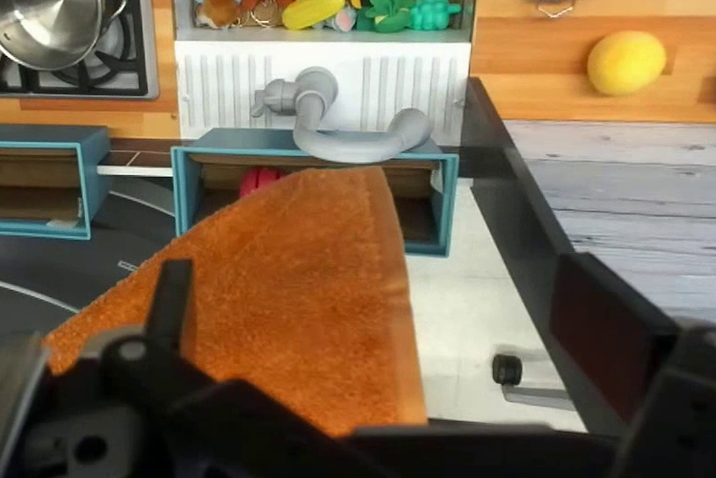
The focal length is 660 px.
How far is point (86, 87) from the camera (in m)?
0.738
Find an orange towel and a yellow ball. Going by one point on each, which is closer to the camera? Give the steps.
Orange towel: pixel (304, 331), depth ≈ 30.1 cm
Yellow ball: pixel (626, 60), depth ≈ 63.4 cm
Depths: 30.1 < 63.4
Closer to the camera: orange towel
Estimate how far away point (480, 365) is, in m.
1.424
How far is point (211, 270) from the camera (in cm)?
34.0
